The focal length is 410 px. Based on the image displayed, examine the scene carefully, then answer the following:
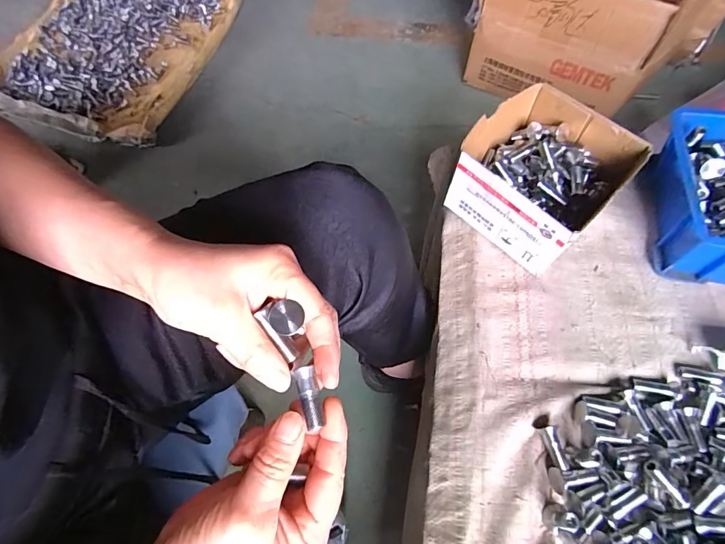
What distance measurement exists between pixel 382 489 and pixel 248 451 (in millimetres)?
446

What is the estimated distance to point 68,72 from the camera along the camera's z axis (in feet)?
3.341

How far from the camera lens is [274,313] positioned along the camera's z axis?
23.2 cm

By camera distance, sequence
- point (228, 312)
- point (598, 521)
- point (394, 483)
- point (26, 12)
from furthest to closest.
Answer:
point (26, 12), point (394, 483), point (598, 521), point (228, 312)

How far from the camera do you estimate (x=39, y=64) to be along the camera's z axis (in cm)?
102.8

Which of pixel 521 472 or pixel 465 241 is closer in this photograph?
pixel 521 472

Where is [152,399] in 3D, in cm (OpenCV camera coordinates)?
(-19.0, 11.5, 37.5)

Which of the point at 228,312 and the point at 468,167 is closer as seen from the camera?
the point at 228,312

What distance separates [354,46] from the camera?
1.144 meters

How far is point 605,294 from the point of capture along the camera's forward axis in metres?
0.419

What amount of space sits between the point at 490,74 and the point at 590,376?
825 millimetres

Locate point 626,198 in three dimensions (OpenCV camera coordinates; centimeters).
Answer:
(30.4, -8.5, 47.7)

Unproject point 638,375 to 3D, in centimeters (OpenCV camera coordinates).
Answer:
(25.3, 9.5, 38.0)

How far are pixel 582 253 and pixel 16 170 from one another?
487 millimetres

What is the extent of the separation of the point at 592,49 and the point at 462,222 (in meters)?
0.650

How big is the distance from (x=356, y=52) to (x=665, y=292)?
1001 millimetres

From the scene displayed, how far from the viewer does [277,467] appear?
212 mm

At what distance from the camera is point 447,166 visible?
55.0cm

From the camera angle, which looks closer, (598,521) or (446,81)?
(598,521)

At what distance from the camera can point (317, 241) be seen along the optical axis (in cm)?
28.8

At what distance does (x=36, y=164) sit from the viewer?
0.250m

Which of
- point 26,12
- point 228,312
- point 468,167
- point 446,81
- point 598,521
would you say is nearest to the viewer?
point 228,312

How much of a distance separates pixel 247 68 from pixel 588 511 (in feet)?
3.772
